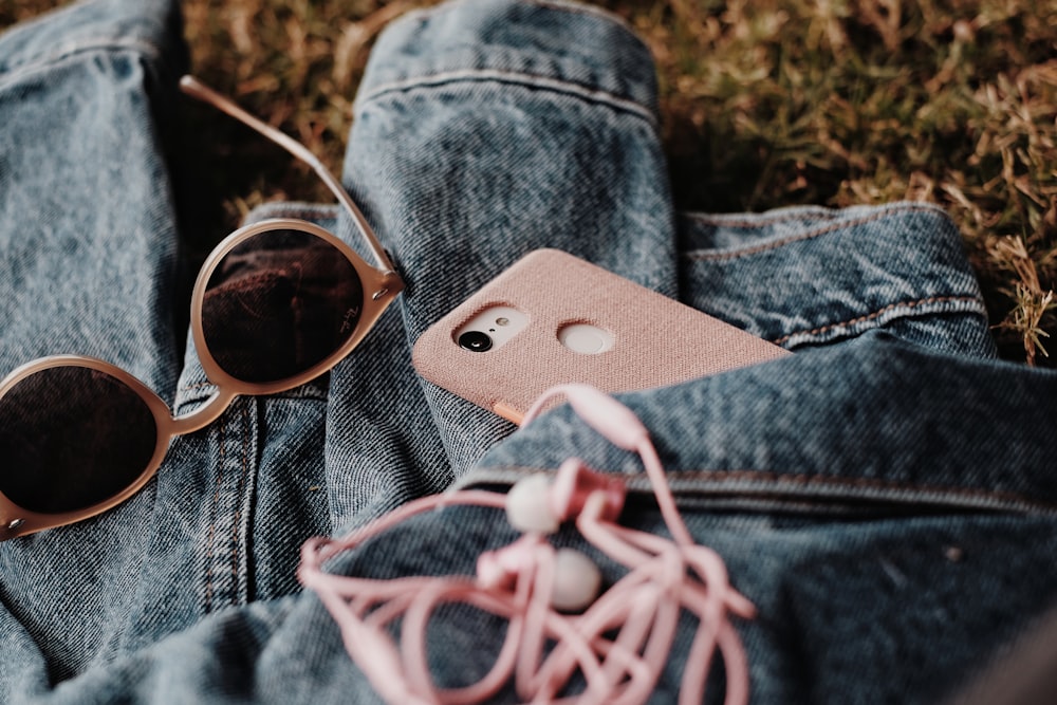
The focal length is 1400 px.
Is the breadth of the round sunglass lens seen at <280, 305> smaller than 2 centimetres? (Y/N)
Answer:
N
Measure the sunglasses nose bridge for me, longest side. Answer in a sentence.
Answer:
The physical length of the sunglasses nose bridge comes to roughly 2.2 centimetres.
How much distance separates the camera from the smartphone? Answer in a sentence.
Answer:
Seen from the camera, the smartphone lies at a depth of 38.6 centimetres.
